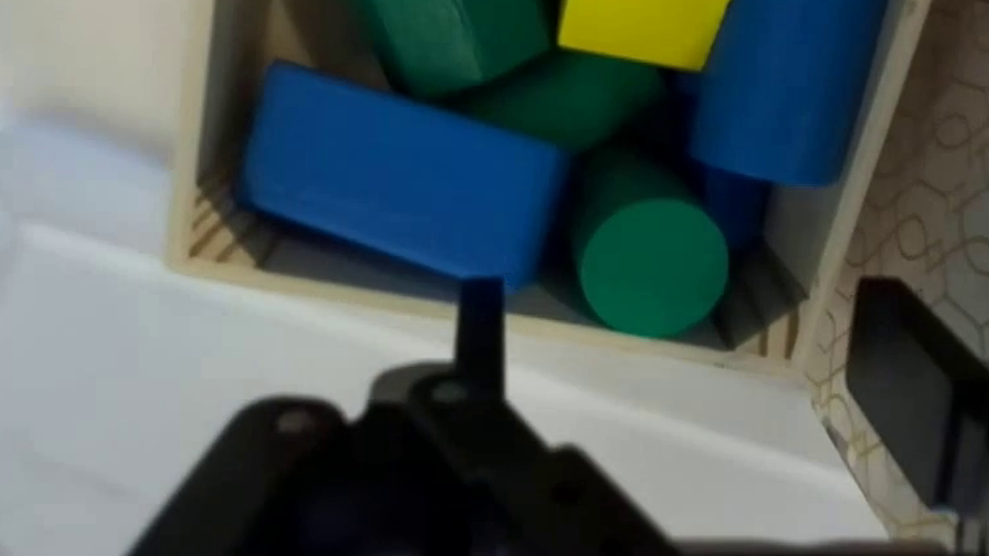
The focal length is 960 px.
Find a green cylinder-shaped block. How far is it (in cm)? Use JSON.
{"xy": [572, 95], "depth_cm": 19.5}
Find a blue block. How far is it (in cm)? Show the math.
Position in the image: (433, 187)
Opposite edges: (252, 132), (547, 225)
Span in pixels = √((547 - 252)² + (225 - 132)²) = 309 px
Physical span ≈ 5.9 cm
Distance = focal length × physical span / span in pixels = 960 × 5.9 / 309 = 18.3 cm
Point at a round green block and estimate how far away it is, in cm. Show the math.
Position in the image: (647, 243)
Opposite edges: (581, 168), (694, 323)
Span in pixels = √((694 - 581)² + (323 - 168)²) = 192 px
Physical span ≈ 4.0 cm
Distance = focal length × physical span / span in pixels = 960 × 4.0 / 192 = 20.0 cm
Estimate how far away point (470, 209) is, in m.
0.18
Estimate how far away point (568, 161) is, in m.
0.19
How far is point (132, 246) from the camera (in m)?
0.24
